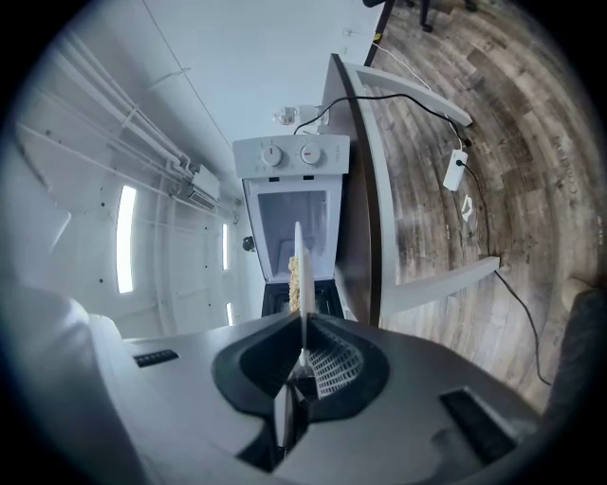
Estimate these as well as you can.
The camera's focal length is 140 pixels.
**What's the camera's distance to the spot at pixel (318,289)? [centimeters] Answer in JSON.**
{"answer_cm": 45.5}

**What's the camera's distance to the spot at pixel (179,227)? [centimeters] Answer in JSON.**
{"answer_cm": 261.6}

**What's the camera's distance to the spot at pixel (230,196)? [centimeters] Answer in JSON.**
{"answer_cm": 444.7}

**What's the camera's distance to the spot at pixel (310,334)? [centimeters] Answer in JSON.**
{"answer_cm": 9.5}

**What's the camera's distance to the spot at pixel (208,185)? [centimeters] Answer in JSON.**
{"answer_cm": 287.6}

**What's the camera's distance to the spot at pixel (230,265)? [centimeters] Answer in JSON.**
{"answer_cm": 472.8}

